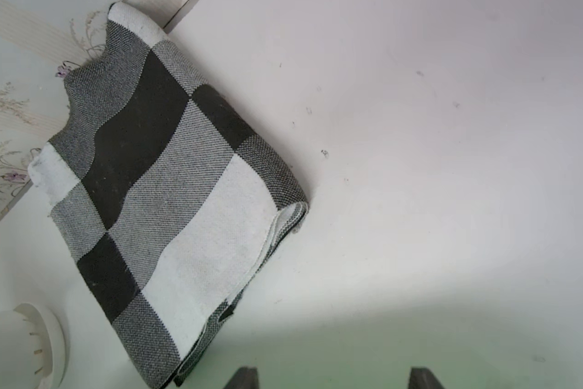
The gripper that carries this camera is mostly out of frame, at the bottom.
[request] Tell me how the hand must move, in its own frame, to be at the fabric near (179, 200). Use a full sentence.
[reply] The hand-frame displacement from the fingertips to the fabric near (179, 200) is 5.2 inches left, 1.1 inches down and 7.4 inches forward.
